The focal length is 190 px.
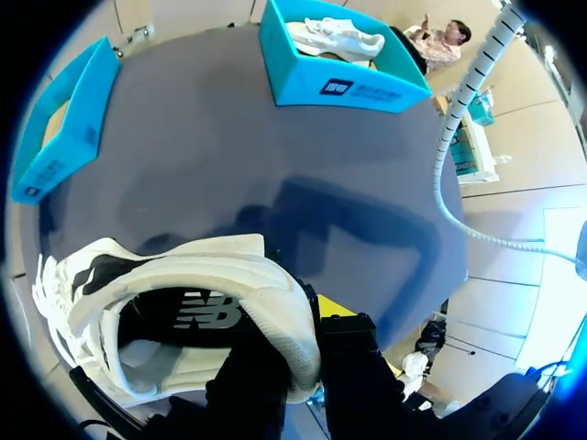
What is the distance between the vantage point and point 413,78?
0.350 m

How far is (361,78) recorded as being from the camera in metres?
0.274

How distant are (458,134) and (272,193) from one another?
1.613m

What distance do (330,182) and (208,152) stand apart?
237 mm

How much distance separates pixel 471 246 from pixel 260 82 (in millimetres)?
2119

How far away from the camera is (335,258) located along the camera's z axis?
0.371m

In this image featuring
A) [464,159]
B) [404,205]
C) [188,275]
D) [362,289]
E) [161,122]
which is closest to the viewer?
[188,275]

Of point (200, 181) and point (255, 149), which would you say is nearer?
point (200, 181)

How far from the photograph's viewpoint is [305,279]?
35.0cm

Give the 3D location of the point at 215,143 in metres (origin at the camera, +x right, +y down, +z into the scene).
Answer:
(-0.161, -0.146, 0.294)

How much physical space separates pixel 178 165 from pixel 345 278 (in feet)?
1.262

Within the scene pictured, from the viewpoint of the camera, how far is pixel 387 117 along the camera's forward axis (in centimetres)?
43.8

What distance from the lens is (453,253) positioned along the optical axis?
0.546 meters

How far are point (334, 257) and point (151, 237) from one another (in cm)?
34.3

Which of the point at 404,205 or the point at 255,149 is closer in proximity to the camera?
the point at 255,149

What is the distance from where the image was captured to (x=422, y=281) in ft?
1.550

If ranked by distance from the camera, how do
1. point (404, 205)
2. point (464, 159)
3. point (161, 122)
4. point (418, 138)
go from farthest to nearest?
point (464, 159) > point (418, 138) > point (404, 205) > point (161, 122)

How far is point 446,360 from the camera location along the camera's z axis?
143.5 cm

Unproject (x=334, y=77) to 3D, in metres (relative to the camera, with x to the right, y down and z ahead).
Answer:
(0.049, -0.262, 0.265)

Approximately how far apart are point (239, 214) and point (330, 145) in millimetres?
227

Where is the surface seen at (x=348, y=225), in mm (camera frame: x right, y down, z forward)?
(86, 1, 383)

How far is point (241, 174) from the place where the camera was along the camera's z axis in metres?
0.312

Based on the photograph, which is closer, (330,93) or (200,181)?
(200,181)
